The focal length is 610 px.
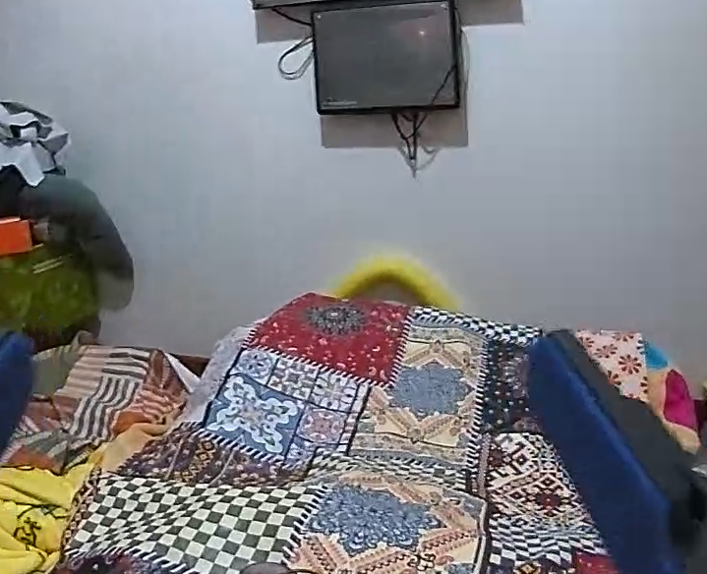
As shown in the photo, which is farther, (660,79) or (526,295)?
(526,295)

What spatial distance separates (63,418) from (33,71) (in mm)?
1384

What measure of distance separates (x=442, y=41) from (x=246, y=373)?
101.9 centimetres

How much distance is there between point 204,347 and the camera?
6.592 feet

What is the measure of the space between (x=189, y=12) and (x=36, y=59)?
25.86 inches

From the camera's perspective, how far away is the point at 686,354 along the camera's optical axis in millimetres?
1633

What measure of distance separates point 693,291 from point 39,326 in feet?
6.408

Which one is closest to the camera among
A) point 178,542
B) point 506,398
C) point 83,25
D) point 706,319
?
point 178,542

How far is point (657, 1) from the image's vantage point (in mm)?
1359

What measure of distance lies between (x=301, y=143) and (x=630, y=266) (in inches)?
40.24

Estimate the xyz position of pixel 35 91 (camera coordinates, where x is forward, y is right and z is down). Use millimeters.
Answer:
(1882, -1138, -673)

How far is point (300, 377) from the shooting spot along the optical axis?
94.6cm

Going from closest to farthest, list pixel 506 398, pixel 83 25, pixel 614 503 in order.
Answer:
pixel 614 503
pixel 506 398
pixel 83 25

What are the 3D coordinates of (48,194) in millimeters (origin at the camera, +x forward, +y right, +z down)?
(1670, -925, -260)

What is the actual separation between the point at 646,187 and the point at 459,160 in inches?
21.23

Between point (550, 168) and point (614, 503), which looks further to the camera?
point (550, 168)

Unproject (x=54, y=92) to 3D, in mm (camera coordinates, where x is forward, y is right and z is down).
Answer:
(1862, -1045, -657)

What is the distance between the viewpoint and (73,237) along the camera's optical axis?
1.789 meters

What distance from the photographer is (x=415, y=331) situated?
105.7 cm

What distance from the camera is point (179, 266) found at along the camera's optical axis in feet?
6.358

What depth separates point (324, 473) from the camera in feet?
2.395

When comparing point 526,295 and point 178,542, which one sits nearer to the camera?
point 178,542

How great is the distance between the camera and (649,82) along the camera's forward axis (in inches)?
56.43
